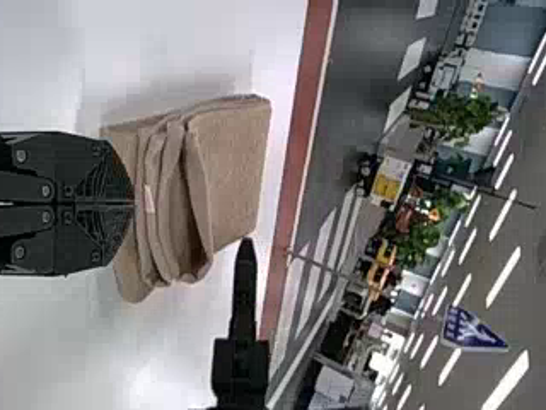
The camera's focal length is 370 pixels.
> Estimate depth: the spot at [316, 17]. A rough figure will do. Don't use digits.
Two hundred fifty-seven centimetres.
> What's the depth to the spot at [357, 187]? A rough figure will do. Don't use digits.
Six hundred eleven centimetres.
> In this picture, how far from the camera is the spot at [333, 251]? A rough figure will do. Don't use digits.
Six hundred twenty-four centimetres.
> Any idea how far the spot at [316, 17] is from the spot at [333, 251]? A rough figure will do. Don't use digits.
Four hundred twenty-eight centimetres.
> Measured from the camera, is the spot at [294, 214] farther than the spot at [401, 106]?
No.
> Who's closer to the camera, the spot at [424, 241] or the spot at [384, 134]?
The spot at [384, 134].
